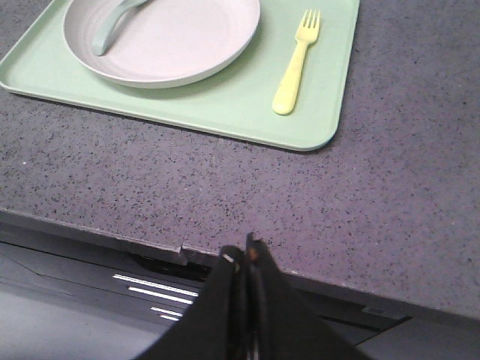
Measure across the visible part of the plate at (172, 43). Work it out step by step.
Real size ~ 19.7 cm
Edge pixels: (67, 44), (247, 44)
Size in pixels = 247 - 67 = 180 px
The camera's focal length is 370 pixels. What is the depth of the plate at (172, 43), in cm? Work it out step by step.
Distance from the camera = focal length * real size / size in pixels = 370 * 19.7 / 180 = 40.5 cm
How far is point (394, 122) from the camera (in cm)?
37.1
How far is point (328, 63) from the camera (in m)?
0.414
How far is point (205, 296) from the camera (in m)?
0.083
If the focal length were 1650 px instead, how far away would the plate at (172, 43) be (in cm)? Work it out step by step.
Distance from the camera = focal length * real size / size in pixels = 1650 * 19.7 / 180 = 180.6 cm
